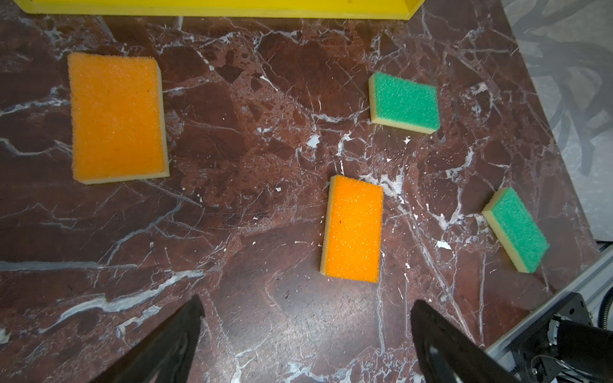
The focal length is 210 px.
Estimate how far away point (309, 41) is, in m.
0.312
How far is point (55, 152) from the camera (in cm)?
20.2
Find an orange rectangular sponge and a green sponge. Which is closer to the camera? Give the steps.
Orange rectangular sponge: pixel (120, 150), depth ≈ 20.0 cm
Green sponge: pixel (522, 240), depth ≈ 34.9 cm
Comparison: 20.0 < 34.9
Answer: orange rectangular sponge
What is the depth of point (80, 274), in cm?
19.1
